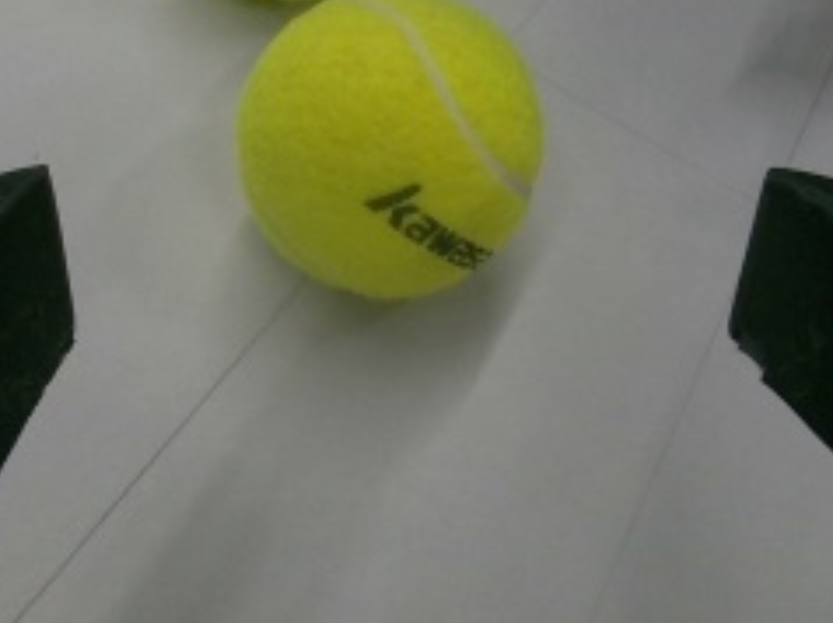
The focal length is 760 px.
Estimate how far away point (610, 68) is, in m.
0.243
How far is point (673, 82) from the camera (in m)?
0.244
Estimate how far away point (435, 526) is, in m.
0.158
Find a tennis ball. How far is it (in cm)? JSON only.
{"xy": [393, 117], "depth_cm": 13.7}
